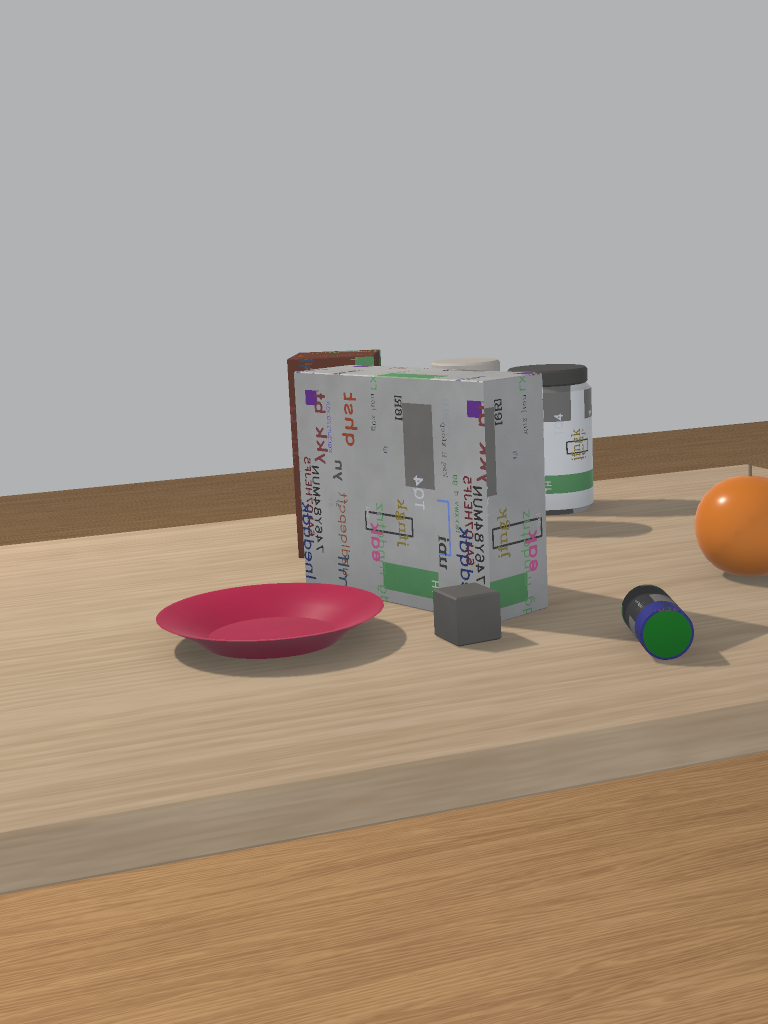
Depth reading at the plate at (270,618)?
98.2 centimetres
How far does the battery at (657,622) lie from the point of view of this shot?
85.1 centimetres
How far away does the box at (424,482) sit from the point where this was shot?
97.8 centimetres
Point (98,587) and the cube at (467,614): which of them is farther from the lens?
point (98,587)
